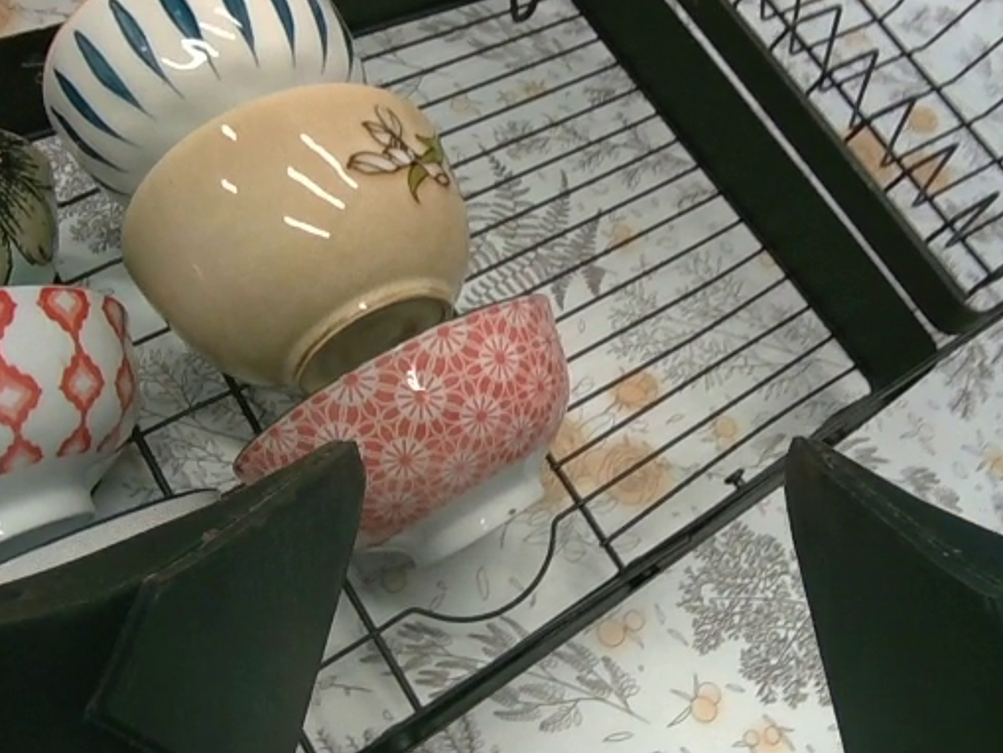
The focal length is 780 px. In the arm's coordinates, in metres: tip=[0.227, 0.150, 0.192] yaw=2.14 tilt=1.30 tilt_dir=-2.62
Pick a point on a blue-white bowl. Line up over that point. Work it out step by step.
Blue-white bowl: at (196, 34)
Going straight down, the gripper lands at: (491, 588)
Offset right in the image: about -0.112 m
Offset up in the image: about 0.149 m
Image right, in the arm's axes = (cos(yaw), sin(yaw)) = (cos(2.14), sin(2.14)) = (-0.539, 0.842)
Image up, in the arm's axes = (-sin(yaw), cos(yaw)) = (-0.842, -0.539)
Move = offset right * image right + offset up * image up = -0.112 * (-0.539, 0.842) + 0.149 * (-0.842, -0.539) = (-0.065, -0.175) m
Target = tip + move = (0.227, 0.150) + (-0.065, -0.175) = (0.162, -0.025) m
Length of the move = sqrt((-0.065)^2 + (-0.175)^2) = 0.187 m
Lined up before the move (within 0.02 m)? 0.187 >= 0.02, so no
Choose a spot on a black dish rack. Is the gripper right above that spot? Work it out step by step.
Black dish rack: at (765, 103)
Going straight down, the gripper lands at: (491, 588)
Offset right in the image: about 0.082 m
Offset up in the image: about 0.160 m
Image right, in the arm's axes = (cos(yaw), sin(yaw)) = (cos(2.14), sin(2.14)) = (-0.539, 0.842)
Image up, in the arm's axes = (-sin(yaw), cos(yaw)) = (-0.842, -0.539)
Move = offset right * image right + offset up * image up = 0.082 * (-0.539, 0.842) + 0.160 * (-0.842, -0.539) = (-0.179, -0.017) m
Target = tip + move = (0.227, 0.150) + (-0.179, -0.017) = (0.048, 0.133) m
Length of the move = sqrt((-0.179)^2 + (-0.017)^2) = 0.180 m
Lined up (within 0.02 m)? 0.180 >= 0.02, so no
